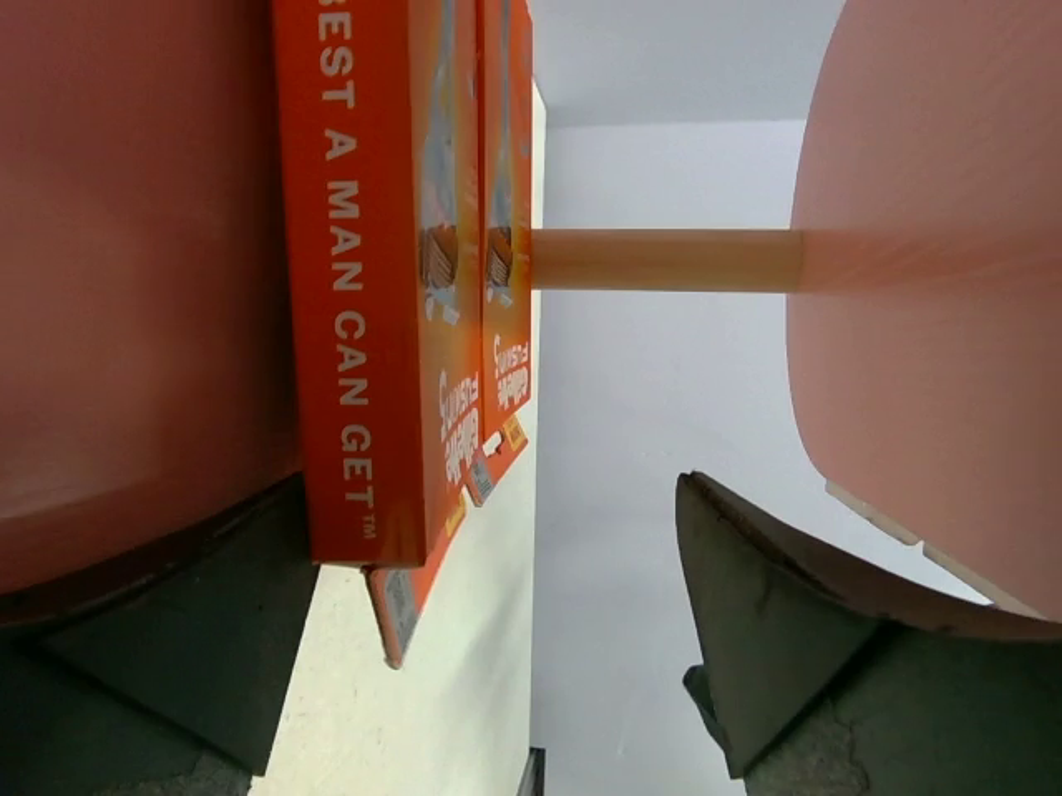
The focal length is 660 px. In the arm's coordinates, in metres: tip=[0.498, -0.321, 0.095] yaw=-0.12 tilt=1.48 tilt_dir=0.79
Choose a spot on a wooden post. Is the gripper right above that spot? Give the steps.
Wooden post: at (714, 261)
Where the gripper would land: (505, 480)
Gap right in the image ≈ 0.158 m
Gap up in the image ≈ 0.088 m
Image right, in the arm's axes = (cos(yaw), sin(yaw)) = (cos(-0.12), sin(-0.12)) = (0.993, -0.120)
Image up, in the arm's axes = (-sin(yaw), cos(yaw)) = (0.120, 0.993)
Move = gap right * image right + gap up * image up = 0.158 * (0.993, -0.120) + 0.088 * (0.120, 0.993) = (0.167, 0.068) m
New position = tip + move = (0.498, -0.321) + (0.167, 0.068) = (0.665, -0.253) m
Distance to move = sqrt(0.167^2 + 0.068^2) = 0.180 m
Lined up (within 0.02 m)? 0.180 >= 0.02, so no
